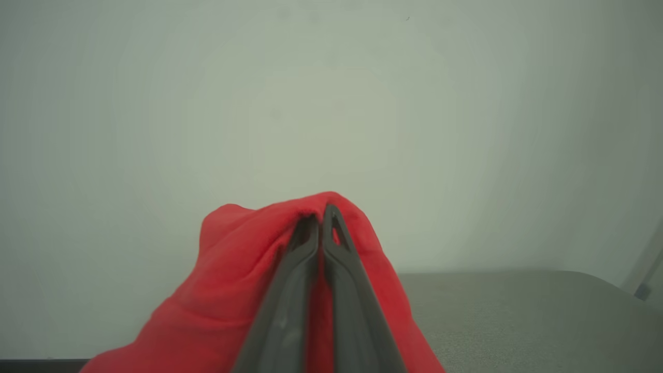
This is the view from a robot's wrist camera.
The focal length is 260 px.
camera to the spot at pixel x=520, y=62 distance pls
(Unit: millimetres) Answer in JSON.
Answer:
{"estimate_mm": 470}
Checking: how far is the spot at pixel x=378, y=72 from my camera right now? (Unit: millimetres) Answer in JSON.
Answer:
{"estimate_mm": 449}
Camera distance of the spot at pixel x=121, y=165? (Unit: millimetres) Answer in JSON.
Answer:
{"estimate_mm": 447}
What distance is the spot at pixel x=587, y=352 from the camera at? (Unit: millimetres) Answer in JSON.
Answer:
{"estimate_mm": 417}
